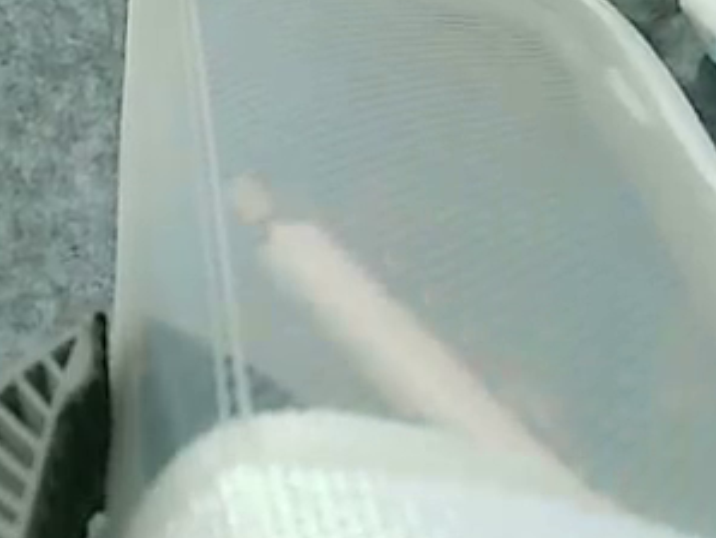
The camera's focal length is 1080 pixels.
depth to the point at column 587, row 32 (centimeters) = 27.9
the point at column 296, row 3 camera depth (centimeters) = 23.7
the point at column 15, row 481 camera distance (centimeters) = 10.1
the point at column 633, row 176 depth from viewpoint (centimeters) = 27.1
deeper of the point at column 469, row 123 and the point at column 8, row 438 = point at column 469, row 123
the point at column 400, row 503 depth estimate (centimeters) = 9.4
